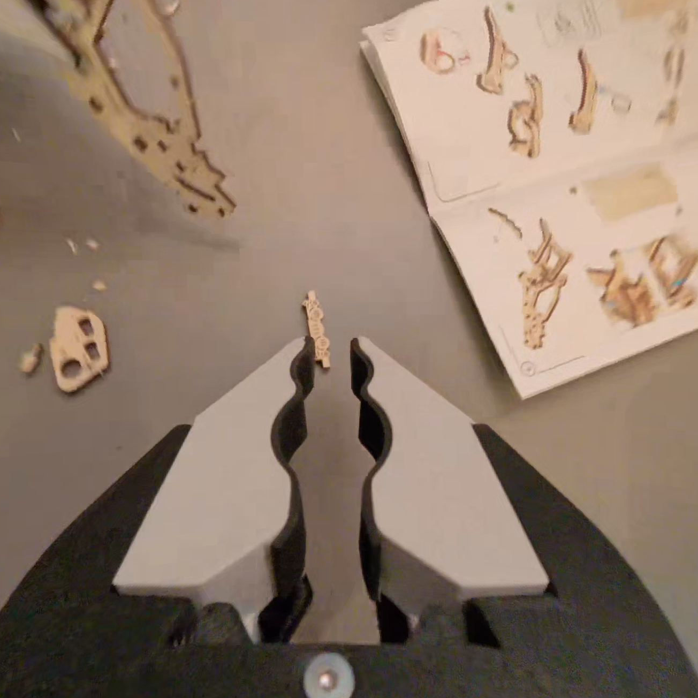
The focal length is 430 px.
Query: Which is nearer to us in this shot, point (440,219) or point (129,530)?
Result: It looks like point (129,530) is nearer.
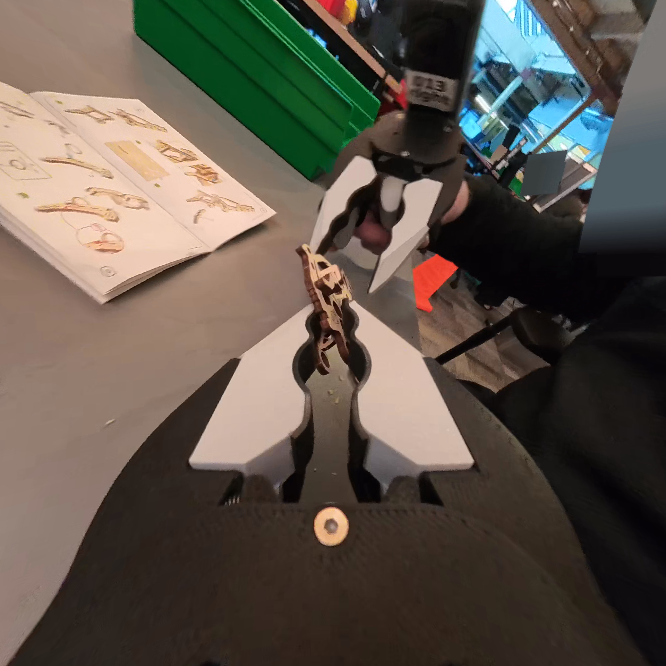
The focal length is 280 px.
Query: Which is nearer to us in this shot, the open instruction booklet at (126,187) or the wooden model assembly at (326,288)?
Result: It looks like the wooden model assembly is nearer.
